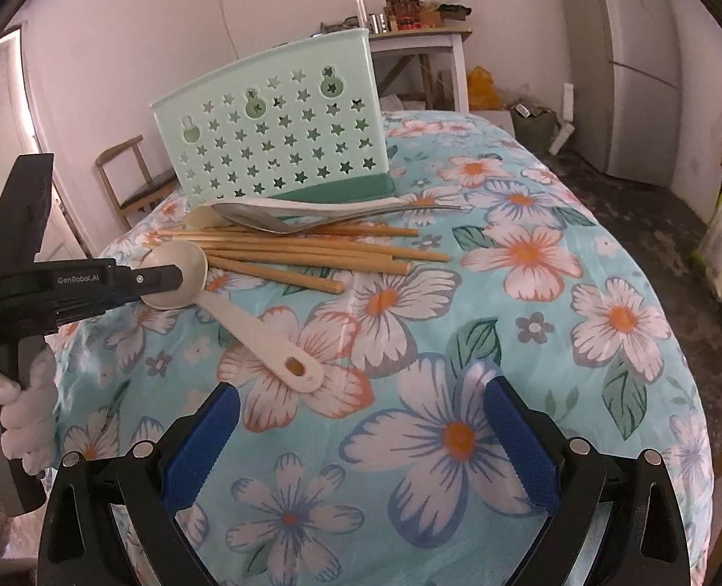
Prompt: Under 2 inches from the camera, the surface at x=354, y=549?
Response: no

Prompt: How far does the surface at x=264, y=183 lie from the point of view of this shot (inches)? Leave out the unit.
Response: 9.5

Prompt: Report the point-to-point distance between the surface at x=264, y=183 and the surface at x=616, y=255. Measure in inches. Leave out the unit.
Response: 10.7

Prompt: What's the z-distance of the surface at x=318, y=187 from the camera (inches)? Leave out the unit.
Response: 9.6

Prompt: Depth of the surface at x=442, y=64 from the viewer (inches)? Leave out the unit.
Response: 54.0

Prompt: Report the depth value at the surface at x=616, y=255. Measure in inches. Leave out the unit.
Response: 5.2

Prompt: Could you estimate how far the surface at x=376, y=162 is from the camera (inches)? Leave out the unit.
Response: 9.1

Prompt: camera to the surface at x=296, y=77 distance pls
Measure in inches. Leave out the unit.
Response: 7.3

